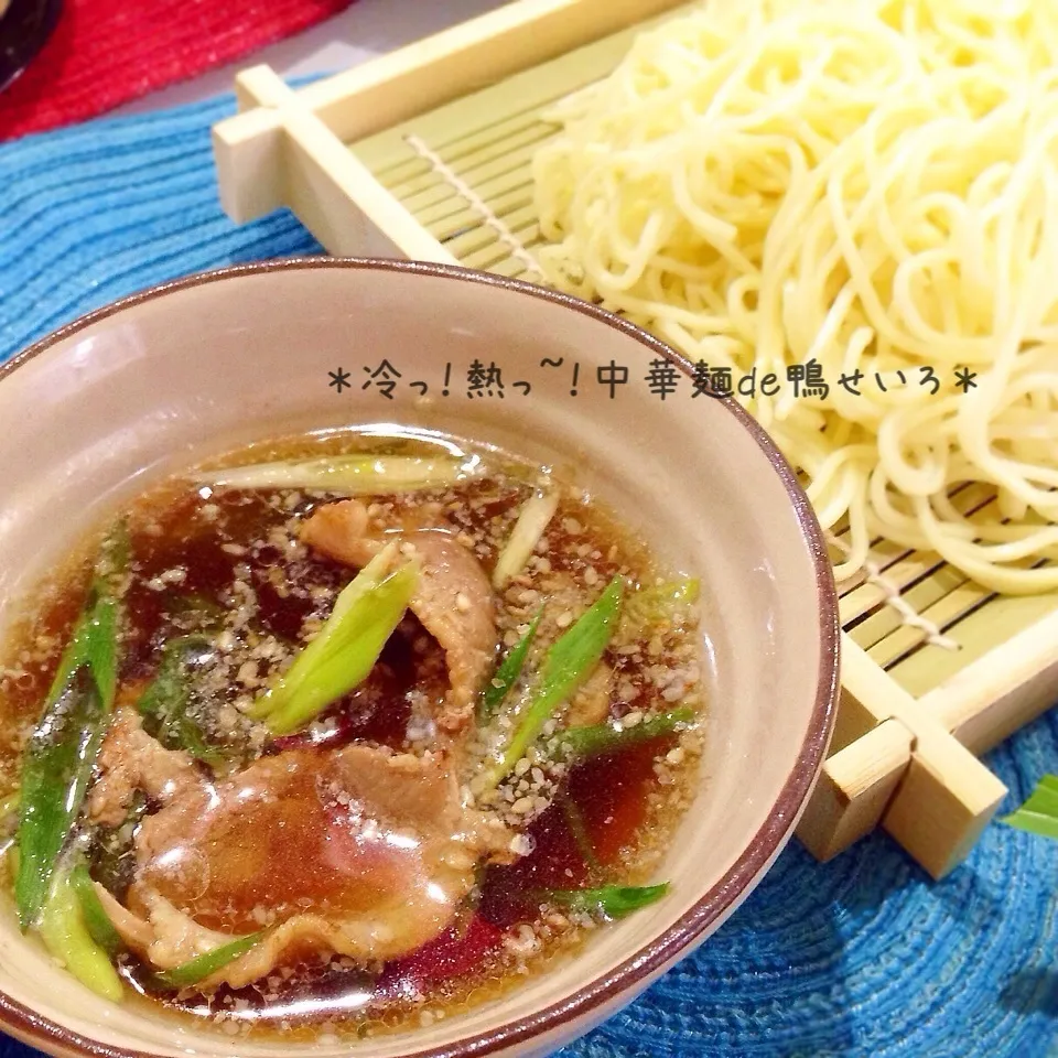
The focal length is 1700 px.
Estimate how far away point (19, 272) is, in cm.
37.3
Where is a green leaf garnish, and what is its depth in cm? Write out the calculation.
Position in the image: (67, 738)
Opposite edges: (21, 927), (120, 533)
Span in pixels = √((120 − 21)² + (927 − 533)²) = 406 px
Actual span ≈ 6.2 cm
Depth = focal length × actual span ÷ span in pixels = 1700 × 6.2 ÷ 406 = 26.0 cm
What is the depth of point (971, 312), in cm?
32.9
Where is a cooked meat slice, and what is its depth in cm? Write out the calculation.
Position in the image: (311, 857)
Opposite edges: (129, 891), (503, 828)
Span in pixels = √((503 − 129)² + (891 − 828)²) = 379 px
Actual span ≈ 5.6 cm
Depth = focal length × actual span ÷ span in pixels = 1700 × 5.6 ÷ 379 = 25.1 cm
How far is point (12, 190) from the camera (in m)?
0.393
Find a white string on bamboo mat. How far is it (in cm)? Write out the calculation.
Position in the image: (474, 203)
Opposite edges: (410, 136), (542, 274)
Span in pixels = √((542 − 410)² + (274 − 136)²) = 191 px
Actual span ≈ 4.2 cm
Depth = focal length × actual span ÷ span in pixels = 1700 × 4.2 ÷ 191 = 37.4 cm
